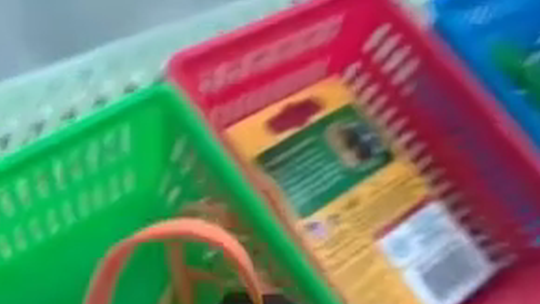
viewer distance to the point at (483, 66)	0.270 metres.
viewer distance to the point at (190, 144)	0.221 metres.
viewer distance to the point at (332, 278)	0.247 metres.
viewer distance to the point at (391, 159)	0.285 metres.
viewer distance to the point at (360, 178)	0.274 metres.
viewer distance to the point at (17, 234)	0.217 metres.
